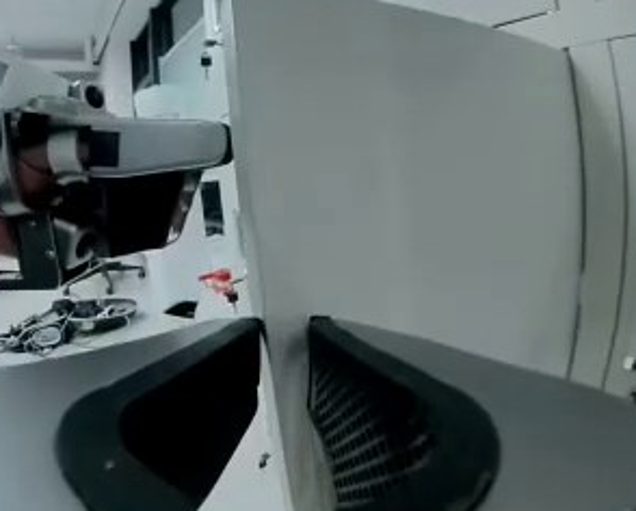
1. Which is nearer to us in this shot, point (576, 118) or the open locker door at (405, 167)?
It's the open locker door at (405, 167).
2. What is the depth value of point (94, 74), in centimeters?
341.1 cm or so.
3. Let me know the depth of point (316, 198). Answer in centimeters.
Point (316, 198) sits about 11.5 cm away.
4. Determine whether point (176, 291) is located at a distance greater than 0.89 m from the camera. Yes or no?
Yes.
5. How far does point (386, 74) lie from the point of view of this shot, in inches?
Close to 4.4 in.
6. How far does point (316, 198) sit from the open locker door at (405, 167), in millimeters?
40 mm or so.
